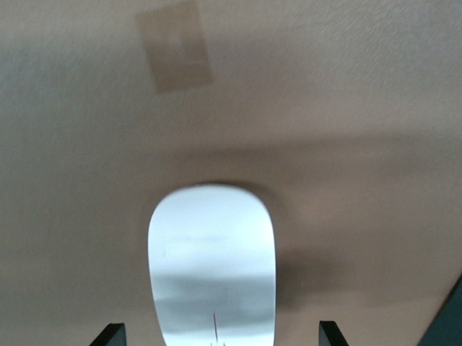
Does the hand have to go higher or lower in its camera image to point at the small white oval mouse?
up
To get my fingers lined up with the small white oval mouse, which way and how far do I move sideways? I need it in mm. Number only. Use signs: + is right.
-4
